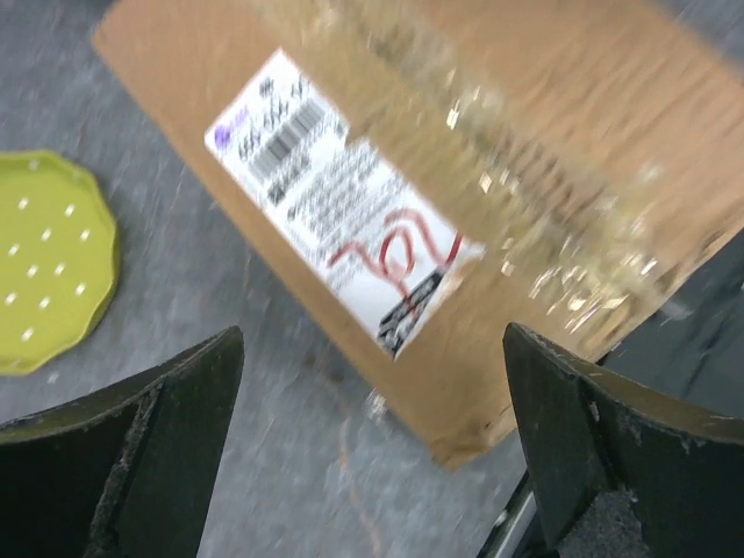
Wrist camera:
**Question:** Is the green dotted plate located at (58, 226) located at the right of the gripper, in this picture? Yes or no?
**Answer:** No

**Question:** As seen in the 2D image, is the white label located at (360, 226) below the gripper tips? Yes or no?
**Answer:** No

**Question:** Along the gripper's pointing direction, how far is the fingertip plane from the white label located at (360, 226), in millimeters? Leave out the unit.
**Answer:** 52

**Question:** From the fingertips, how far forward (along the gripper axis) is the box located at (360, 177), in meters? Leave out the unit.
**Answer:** 0.069

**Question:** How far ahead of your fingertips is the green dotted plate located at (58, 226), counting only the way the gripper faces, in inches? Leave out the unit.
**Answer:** 8.4

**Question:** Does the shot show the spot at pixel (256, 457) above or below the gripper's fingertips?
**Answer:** Below

